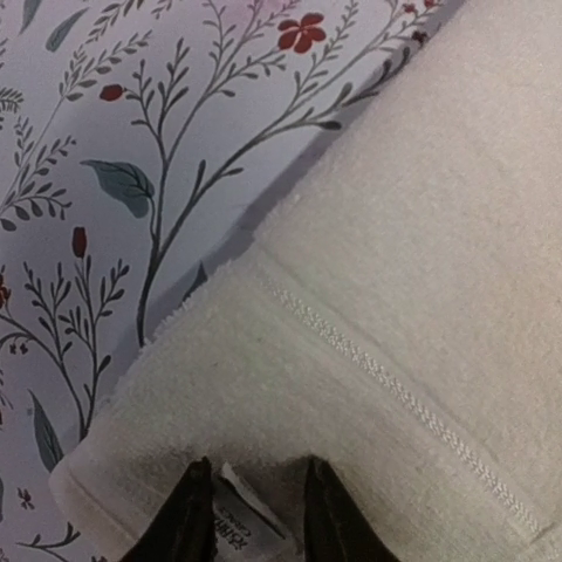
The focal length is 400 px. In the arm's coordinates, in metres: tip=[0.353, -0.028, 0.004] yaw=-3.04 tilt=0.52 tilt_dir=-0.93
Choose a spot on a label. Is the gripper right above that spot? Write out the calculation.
Label: pixel (246, 511)
Going straight down, the gripper lands at: (260, 478)
Offset right in the image ~ -0.003 m
Offset up in the image ~ -0.009 m
Image right, in the arm's axes = (cos(yaw), sin(yaw)) = (cos(-3.04), sin(-3.04)) = (-0.995, -0.101)
Image up, in the arm's axes = (-sin(yaw), cos(yaw)) = (0.101, -0.995)
Move = offset right * image right + offset up * image up = -0.003 * (-0.995, -0.101) + (-0.009) * (0.101, -0.995) = (0.002, 0.009) m
Target = tip + move = (0.353, -0.028) + (0.002, 0.009) = (0.355, -0.019) m
Distance to move = sqrt(0.002**2 + 0.009**2) = 0.009 m
Lined up (within 0.02 m)? 0.009 < 0.02, so yes
